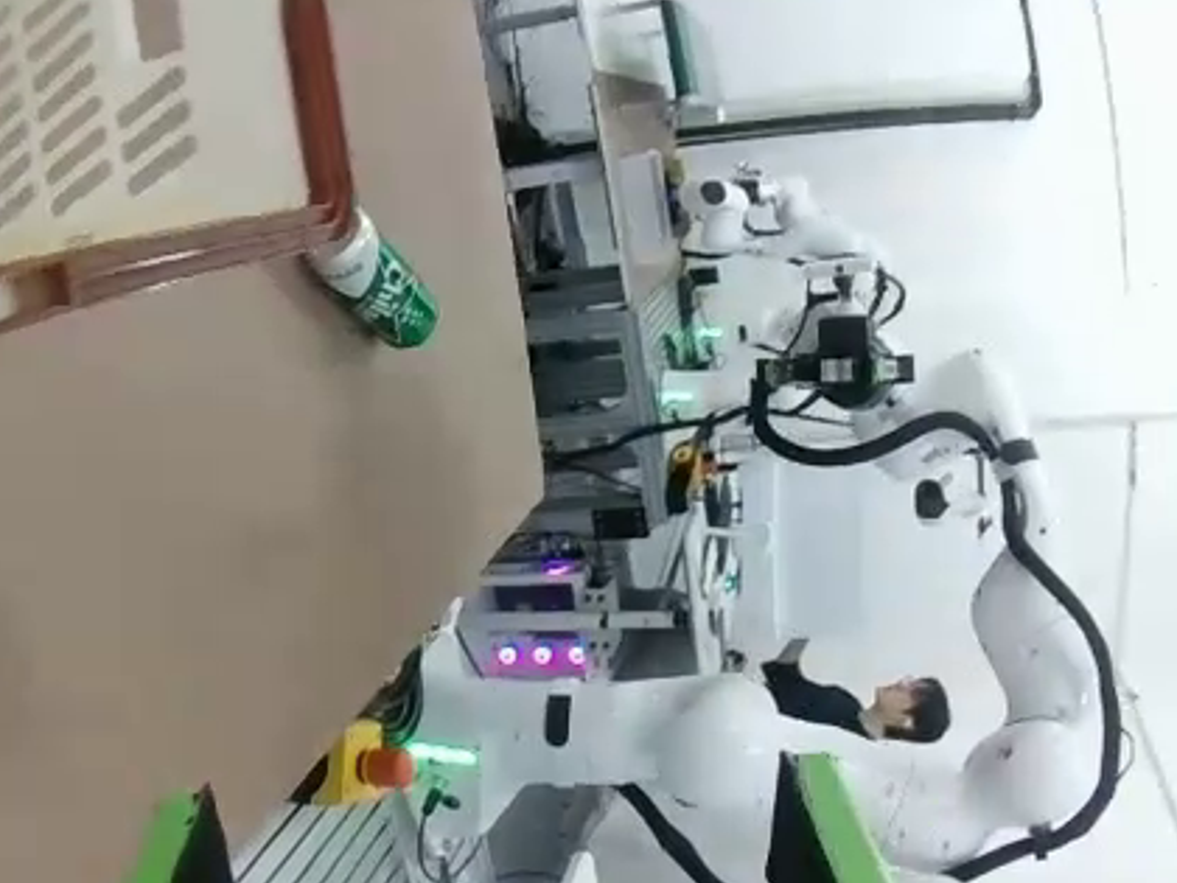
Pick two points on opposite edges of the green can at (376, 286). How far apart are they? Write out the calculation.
True size ≈ 5.0 cm
Edge pixels: (354, 308), (405, 260)
Apparent size = √((405 − 354)² + (308 − 260)²) = 70 px
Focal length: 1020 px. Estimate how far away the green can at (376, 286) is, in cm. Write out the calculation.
Distance = focal length × true size ÷ apparent size = 1020 × 5.0 ÷ 70 = 72.9 cm
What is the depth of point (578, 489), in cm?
298.1
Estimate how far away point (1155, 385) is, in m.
3.677
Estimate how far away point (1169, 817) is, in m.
3.151
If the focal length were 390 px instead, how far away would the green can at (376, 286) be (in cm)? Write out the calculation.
Distance = focal length × true size ÷ apparent size = 390 × 5.0 ÷ 70 = 27.9 cm
